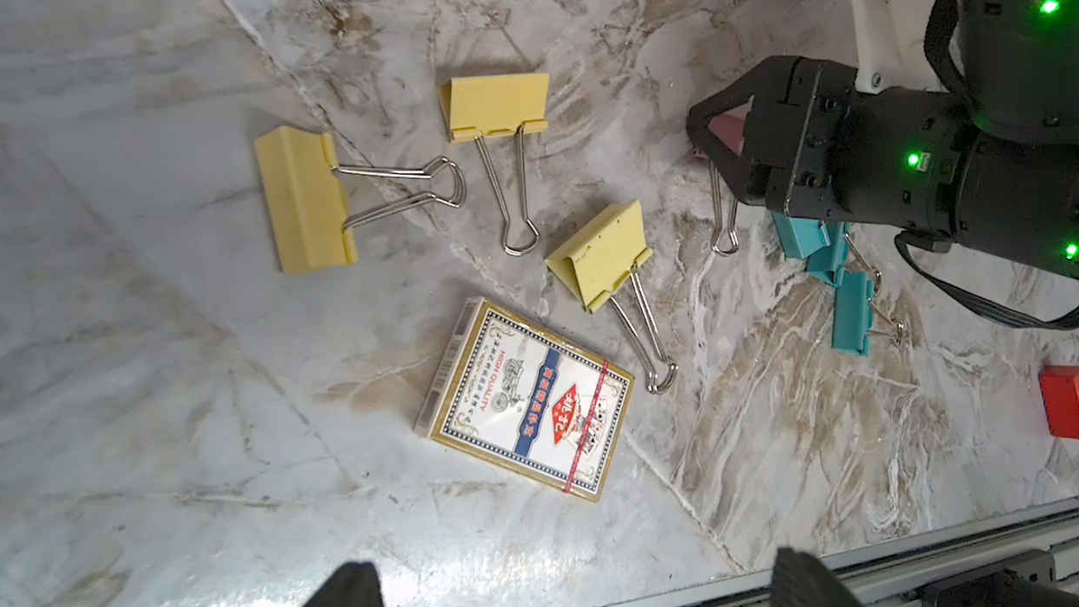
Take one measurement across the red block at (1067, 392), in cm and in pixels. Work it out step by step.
Real size ~ 6.7 cm
Edges: (1063, 366), (1074, 438)
Size in pixels = sqrt((1074 - 1063)**2 + (438 - 366)**2) = 73 px
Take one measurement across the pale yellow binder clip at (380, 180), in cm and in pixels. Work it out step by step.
Real size ~ 7.9 cm
Edges: (268, 205), (455, 165)
Size in pixels = sqrt((455 - 268)**2 + (205 - 165)**2) = 191 px
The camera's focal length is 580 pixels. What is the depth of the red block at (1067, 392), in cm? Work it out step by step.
Distance from the camera = focal length * real size / size in pixels = 580 * 6.7 / 73 = 53.2 cm
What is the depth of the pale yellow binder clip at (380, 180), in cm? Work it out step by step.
Distance from the camera = focal length * real size / size in pixels = 580 * 7.9 / 191 = 24.0 cm
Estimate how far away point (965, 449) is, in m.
0.475
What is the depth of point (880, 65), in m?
0.252
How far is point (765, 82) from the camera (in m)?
0.264
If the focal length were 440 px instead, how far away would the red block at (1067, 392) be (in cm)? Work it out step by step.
Distance from the camera = focal length * real size / size in pixels = 440 * 6.7 / 73 = 40.4 cm
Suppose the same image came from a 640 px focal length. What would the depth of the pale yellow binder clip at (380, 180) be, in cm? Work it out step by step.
Distance from the camera = focal length * real size / size in pixels = 640 * 7.9 / 191 = 26.5 cm
